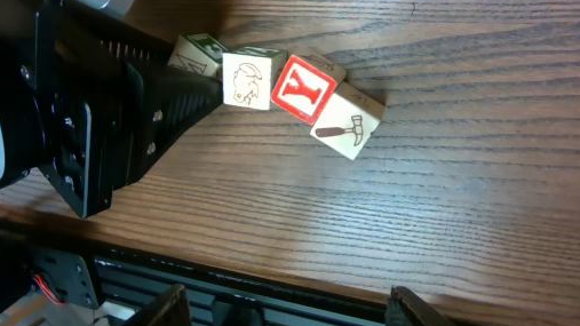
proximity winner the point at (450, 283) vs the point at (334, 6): the point at (334, 6)
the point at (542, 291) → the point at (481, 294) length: 1.5 in
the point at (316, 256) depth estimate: 11.4 in
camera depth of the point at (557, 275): 9.3 in
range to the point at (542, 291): 9.6 in
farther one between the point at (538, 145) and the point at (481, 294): the point at (481, 294)
